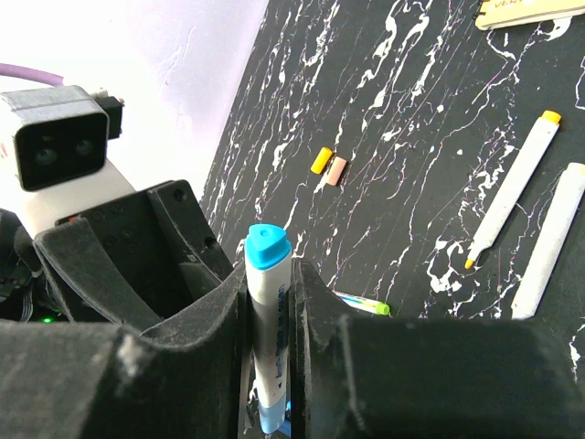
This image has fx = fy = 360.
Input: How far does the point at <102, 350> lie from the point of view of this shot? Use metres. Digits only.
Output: 0.03
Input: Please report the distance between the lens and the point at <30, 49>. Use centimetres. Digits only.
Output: 57
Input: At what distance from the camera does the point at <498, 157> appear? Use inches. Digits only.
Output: 10
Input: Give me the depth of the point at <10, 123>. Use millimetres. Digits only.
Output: 149
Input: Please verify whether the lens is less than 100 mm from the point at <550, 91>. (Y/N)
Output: N
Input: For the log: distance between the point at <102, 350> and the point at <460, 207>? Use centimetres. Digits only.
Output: 28
